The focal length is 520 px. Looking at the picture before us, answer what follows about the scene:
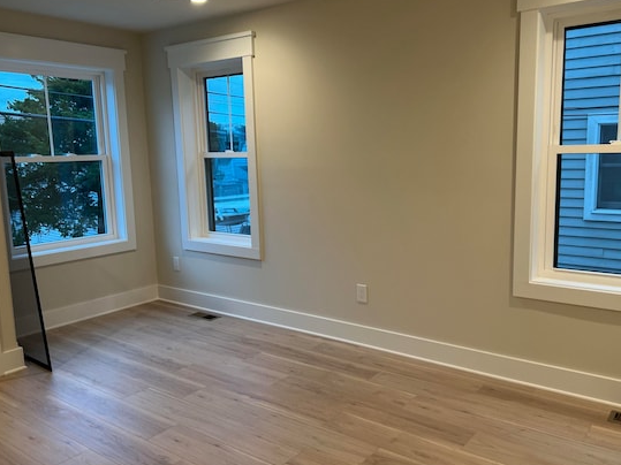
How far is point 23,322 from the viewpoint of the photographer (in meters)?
3.54

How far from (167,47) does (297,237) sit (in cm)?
203

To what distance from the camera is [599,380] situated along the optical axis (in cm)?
277

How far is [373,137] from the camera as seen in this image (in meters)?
3.42

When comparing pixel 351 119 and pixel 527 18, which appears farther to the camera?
pixel 351 119

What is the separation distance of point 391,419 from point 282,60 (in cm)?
253

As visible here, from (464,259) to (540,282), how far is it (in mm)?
450

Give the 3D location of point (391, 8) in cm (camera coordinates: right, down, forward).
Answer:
(50, -139, 321)

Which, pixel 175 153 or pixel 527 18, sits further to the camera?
pixel 175 153

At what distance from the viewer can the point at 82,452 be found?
2479 millimetres

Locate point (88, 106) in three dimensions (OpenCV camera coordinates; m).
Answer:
(-1.90, -1.08, 4.54)

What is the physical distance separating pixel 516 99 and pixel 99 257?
3540 mm

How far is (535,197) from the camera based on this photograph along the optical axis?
113 inches

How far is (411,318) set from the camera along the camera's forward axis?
3.43 meters

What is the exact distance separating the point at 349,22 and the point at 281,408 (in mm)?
2420

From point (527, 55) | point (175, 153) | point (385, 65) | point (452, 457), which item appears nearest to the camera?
point (452, 457)

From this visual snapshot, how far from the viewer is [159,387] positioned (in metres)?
3.15

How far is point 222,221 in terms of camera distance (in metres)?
4.60

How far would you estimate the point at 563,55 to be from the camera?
9.20 feet

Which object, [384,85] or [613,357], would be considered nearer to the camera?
[613,357]

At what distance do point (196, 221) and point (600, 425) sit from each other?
339cm

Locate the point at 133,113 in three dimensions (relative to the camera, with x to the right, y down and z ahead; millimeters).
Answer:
(-1571, -1058, 4686)

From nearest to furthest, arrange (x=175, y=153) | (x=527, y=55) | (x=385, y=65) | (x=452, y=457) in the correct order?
1. (x=452, y=457)
2. (x=527, y=55)
3. (x=385, y=65)
4. (x=175, y=153)
